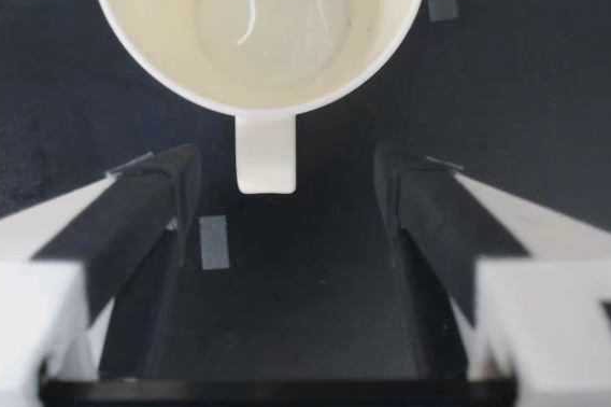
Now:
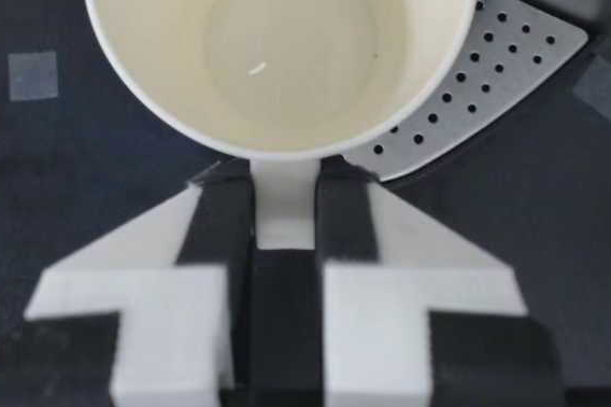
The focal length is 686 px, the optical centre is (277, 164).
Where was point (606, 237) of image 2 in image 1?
out of view
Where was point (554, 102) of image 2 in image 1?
out of view
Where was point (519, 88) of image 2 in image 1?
out of view
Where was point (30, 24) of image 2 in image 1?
out of view
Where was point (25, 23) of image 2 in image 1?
out of view
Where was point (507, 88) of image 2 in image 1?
out of view
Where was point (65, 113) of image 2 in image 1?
out of view
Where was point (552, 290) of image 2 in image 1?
out of view
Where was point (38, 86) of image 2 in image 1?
out of view
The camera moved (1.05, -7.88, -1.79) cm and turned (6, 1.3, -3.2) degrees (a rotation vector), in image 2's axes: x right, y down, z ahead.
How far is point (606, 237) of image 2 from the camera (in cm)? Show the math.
Match in image 1: out of view, so can't triangulate
Depth ≈ 26.6 cm
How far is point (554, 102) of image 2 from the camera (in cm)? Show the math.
Match in image 1: out of view, so can't triangulate
Depth ≈ 26.9 cm
